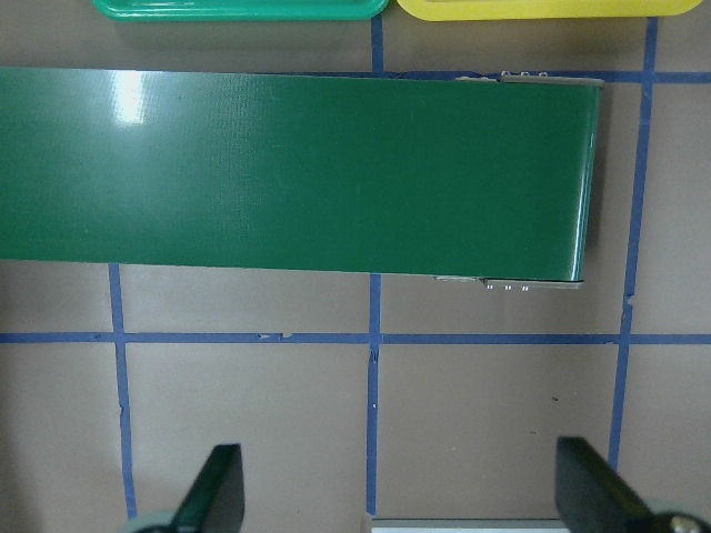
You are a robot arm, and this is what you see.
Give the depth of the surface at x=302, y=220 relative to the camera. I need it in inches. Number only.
15.9

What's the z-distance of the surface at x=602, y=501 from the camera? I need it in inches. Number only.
4.6

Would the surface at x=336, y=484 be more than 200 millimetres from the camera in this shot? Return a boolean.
true

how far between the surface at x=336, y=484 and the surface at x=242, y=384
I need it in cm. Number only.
13.9

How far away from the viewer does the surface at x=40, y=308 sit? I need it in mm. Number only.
493

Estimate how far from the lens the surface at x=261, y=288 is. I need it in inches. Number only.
19.2

